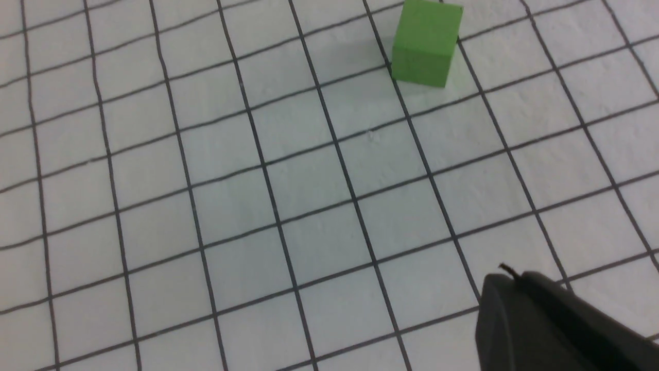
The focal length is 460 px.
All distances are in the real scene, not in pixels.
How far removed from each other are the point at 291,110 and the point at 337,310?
12.8 cm

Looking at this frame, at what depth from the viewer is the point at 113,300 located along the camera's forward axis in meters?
0.273

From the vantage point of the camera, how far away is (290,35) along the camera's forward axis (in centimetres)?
31.4

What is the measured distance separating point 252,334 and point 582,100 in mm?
237

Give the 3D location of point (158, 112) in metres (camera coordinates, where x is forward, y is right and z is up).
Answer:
(0.308, -0.115, 0.052)

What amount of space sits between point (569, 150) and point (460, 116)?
0.065 meters

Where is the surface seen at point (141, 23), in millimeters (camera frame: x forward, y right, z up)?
(330, -135, 118)

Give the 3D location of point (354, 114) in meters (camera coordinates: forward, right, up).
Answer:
(0.293, 0.014, 0.049)

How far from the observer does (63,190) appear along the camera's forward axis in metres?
0.298

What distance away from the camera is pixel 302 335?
0.255 meters

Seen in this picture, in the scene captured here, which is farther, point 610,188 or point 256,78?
point 256,78

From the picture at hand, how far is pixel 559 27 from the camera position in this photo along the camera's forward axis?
0.972 ft

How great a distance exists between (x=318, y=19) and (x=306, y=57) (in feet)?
0.100

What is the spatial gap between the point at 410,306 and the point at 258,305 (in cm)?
8.5

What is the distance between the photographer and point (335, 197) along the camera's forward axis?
278 millimetres

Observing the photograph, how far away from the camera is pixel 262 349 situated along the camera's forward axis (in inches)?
10.05

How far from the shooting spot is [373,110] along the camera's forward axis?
0.959ft

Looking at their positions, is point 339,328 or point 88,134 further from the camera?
point 88,134

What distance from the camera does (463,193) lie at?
0.271 metres

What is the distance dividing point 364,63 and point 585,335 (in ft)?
0.795

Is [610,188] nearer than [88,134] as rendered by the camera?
Yes
